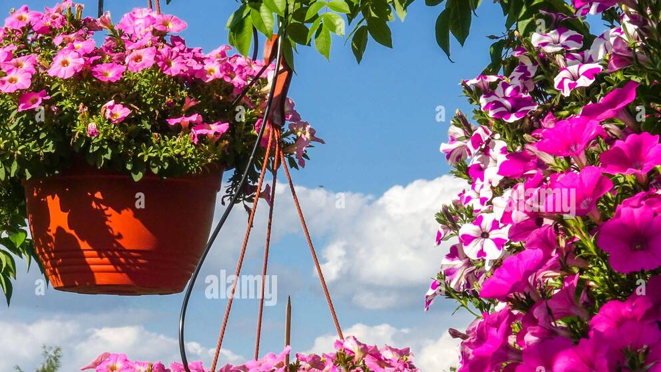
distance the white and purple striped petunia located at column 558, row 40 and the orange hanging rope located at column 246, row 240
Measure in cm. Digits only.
43
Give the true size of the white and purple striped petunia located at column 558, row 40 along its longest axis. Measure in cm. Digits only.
6
